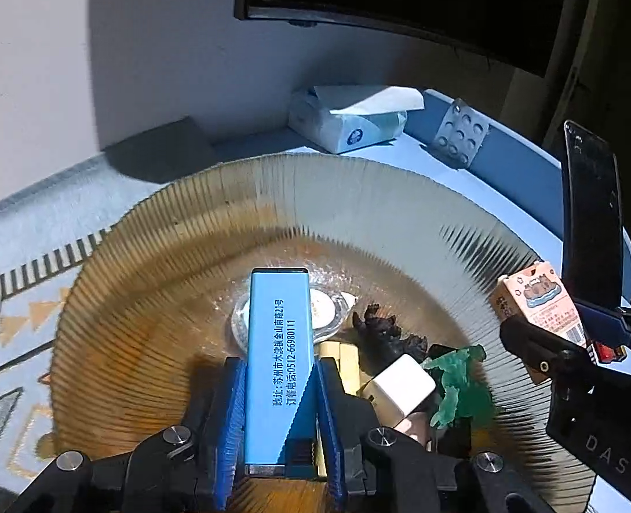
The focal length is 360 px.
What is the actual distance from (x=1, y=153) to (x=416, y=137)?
517mm

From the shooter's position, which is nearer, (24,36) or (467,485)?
(467,485)

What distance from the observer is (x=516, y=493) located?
0.053 metres

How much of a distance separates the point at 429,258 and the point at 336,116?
204 millimetres

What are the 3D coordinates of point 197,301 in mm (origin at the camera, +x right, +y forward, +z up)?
(-71, 207, -27)

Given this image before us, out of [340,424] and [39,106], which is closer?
[340,424]

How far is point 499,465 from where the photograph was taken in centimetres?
6.3

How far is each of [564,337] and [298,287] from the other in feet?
0.455

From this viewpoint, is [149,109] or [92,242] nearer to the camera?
[92,242]

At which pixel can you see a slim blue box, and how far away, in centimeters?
(279, 353), 11.8 centimeters

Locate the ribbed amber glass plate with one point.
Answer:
(178,272)

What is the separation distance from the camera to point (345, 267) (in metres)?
0.265

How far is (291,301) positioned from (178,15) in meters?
0.293

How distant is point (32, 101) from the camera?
0.207 metres

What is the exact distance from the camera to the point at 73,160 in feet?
0.887

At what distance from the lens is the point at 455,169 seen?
0.452 m

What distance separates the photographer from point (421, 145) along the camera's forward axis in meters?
0.486

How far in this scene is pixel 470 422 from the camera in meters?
0.161

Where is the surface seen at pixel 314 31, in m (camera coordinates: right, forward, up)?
(0.006, 0.370, 0.272)
